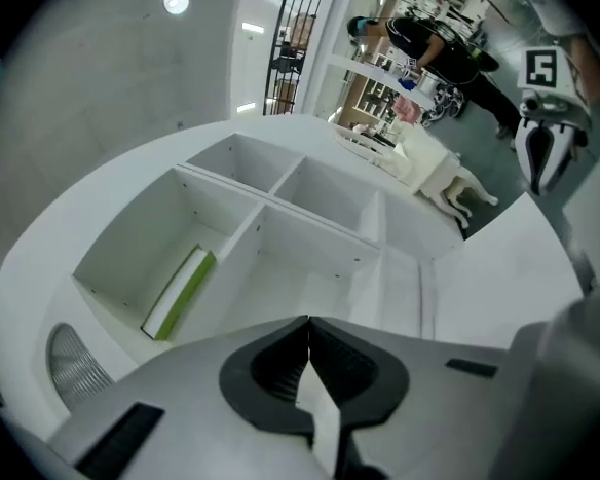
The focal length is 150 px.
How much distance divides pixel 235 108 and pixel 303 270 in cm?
562.3

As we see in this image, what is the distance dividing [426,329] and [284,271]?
67.0 cm

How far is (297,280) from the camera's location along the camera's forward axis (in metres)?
0.525

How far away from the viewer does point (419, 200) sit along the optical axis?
1098 millimetres

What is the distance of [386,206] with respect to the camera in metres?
0.567

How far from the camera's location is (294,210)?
0.363 metres

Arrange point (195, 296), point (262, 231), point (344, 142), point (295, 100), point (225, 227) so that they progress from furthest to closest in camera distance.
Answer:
point (295, 100) → point (344, 142) → point (225, 227) → point (262, 231) → point (195, 296)

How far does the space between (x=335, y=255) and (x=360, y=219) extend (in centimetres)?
26.4

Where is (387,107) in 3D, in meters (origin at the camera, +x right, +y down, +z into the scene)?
(4.136, -6.373, 5.405)

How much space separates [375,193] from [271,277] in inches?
18.74

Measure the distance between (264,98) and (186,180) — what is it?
471.6cm

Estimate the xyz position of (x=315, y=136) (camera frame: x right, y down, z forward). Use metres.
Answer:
(0.143, -0.981, 1.296)

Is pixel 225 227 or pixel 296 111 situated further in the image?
pixel 296 111

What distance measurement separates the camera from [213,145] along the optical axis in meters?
0.457

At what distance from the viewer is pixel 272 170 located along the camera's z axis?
1.992ft

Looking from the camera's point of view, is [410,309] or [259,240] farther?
[410,309]

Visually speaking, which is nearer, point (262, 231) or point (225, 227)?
point (262, 231)

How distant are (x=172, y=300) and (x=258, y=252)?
31.4 centimetres

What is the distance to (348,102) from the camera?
5828 mm

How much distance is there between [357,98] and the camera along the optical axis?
5.578 m

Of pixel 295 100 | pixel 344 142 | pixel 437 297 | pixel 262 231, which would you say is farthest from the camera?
pixel 295 100

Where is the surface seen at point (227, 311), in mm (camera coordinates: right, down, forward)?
(-208, 205, 400)

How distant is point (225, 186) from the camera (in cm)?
35.6
